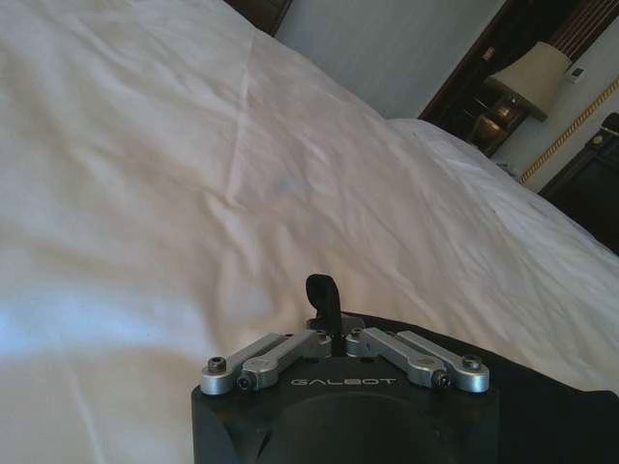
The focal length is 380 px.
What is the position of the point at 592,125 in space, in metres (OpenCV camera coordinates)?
(1.531, -0.613, 2.067)

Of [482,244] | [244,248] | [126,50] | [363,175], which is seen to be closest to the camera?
[244,248]

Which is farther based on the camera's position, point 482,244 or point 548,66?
point 548,66

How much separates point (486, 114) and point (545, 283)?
1.990 meters

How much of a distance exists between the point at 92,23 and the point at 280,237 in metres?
0.370

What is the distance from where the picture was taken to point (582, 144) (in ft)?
6.794

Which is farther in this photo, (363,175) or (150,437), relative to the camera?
(363,175)

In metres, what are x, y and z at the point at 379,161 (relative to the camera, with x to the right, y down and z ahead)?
(0.127, -0.141, 0.714)

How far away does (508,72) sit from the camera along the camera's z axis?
7.222ft

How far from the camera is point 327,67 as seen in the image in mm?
3261

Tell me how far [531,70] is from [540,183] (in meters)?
0.637

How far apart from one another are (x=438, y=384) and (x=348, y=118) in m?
0.827

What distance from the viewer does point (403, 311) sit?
0.336 meters

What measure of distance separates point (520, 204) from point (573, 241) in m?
0.172

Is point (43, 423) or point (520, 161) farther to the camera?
point (520, 161)

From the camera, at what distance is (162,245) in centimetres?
21.5

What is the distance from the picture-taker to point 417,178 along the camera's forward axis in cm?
78.5

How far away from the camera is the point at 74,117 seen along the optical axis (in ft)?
0.897

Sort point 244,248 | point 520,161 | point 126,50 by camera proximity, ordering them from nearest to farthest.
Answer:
point 244,248 < point 126,50 < point 520,161

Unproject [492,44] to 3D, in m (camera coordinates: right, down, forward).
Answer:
(1.541, -1.640, 3.224)

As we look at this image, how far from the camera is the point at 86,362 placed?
149mm

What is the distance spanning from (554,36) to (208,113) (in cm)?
296.8

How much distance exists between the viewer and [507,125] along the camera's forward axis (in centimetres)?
237.4
